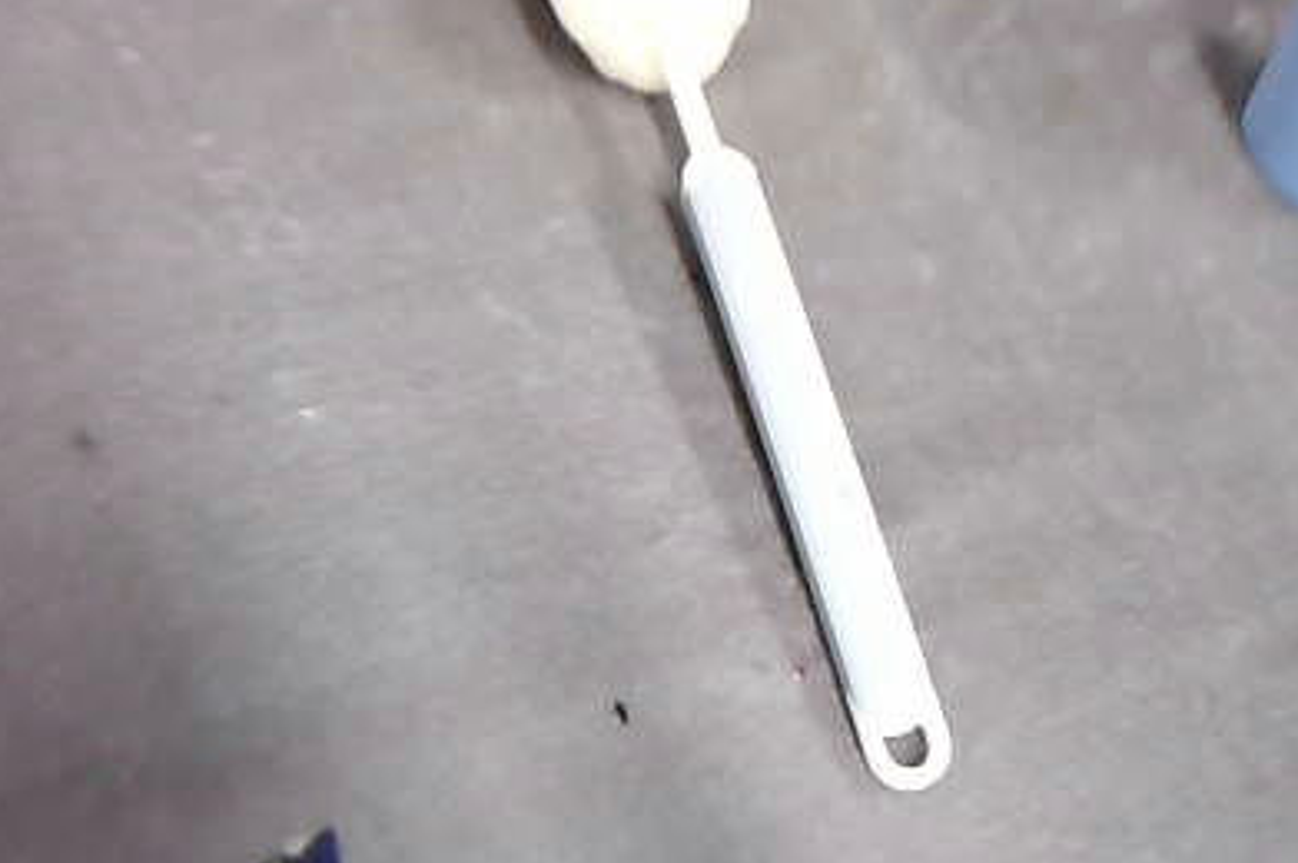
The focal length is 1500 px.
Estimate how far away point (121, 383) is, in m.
0.317
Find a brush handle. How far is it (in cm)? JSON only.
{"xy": [891, 702], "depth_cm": 33.7}
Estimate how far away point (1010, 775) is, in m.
0.342
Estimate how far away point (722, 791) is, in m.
0.318
